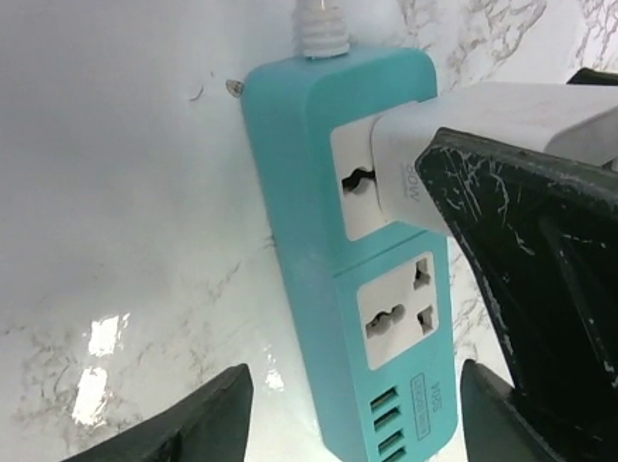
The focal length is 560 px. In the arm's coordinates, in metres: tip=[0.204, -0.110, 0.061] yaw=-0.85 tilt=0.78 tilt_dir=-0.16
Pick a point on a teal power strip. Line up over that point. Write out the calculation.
Teal power strip: pixel (387, 416)
Where the gripper would land: (255, 311)
Error right in the picture ≈ 0.035 m
Error up in the picture ≈ -0.043 m
Picture right, in the arm's axes = (cos(yaw), sin(yaw)) = (cos(-0.85), sin(-0.85)) = (0.660, -0.751)
Picture up, in the arm's axes = (-sin(yaw), cos(yaw)) = (0.751, 0.660)
Move = error right × picture right + error up × picture up = 0.035 × (0.660, -0.751) + (-0.043) × (0.751, 0.660) = (-0.009, -0.055) m
New position = tip + move = (0.204, -0.110) + (-0.009, -0.055) = (0.195, -0.165) m
Length of the move = √((-0.009)² + (-0.055)²) = 0.056 m
Lined up to begin with (within 0.02 m)? 0.056 ≥ 0.02, so no
